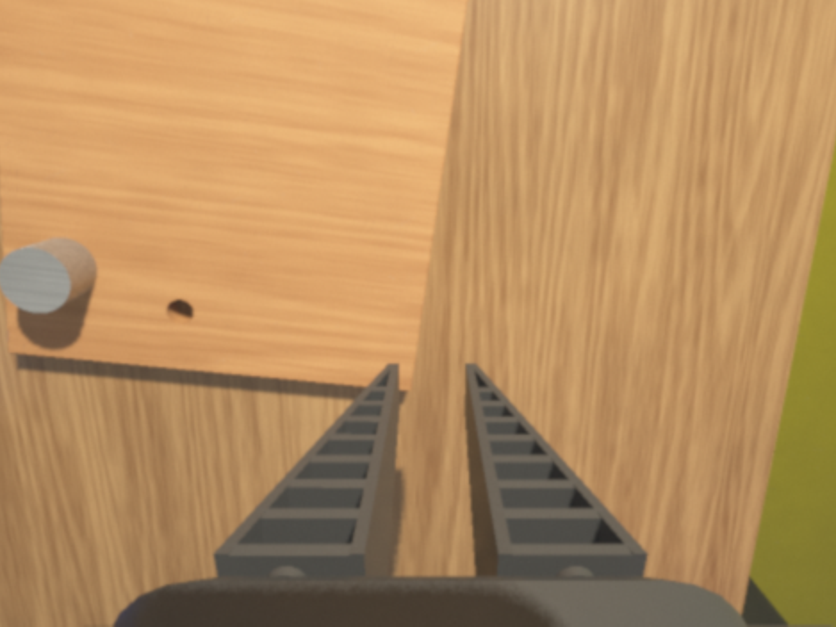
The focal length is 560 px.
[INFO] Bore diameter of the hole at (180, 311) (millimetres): 8 mm
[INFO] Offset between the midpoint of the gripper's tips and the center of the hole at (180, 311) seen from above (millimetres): 79 mm
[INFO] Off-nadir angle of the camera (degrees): 19°
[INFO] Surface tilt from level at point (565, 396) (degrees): 0°
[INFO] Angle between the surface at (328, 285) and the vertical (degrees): 90°
